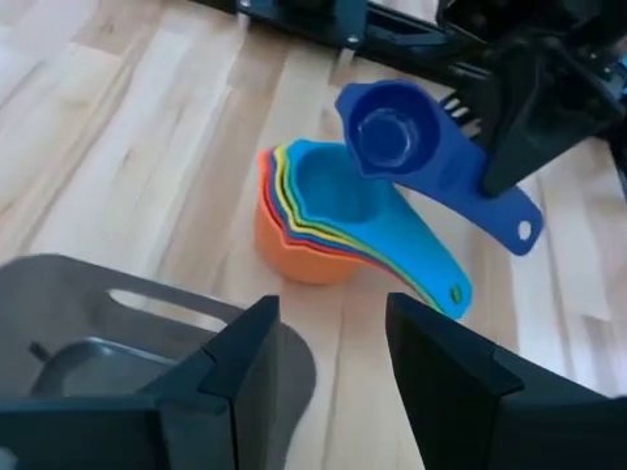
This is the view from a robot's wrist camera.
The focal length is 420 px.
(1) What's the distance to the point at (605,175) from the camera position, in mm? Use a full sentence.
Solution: The distance from the camera to the point at (605,175) is 476 millimeters.
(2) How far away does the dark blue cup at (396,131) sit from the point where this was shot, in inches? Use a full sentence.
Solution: The range from the camera to the dark blue cup at (396,131) is 8.9 inches.
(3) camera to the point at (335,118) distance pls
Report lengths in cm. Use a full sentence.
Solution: In this image, the depth of the point at (335,118) is roughly 39.0 centimeters.
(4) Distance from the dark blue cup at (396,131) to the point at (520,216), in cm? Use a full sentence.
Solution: The direct distance between the point at (520,216) and the dark blue cup at (396,131) works out to 9.0 centimeters.
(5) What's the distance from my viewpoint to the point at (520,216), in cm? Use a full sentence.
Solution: The distance between the lens and the point at (520,216) is 24.9 centimeters.
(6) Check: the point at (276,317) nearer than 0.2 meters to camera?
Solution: Yes
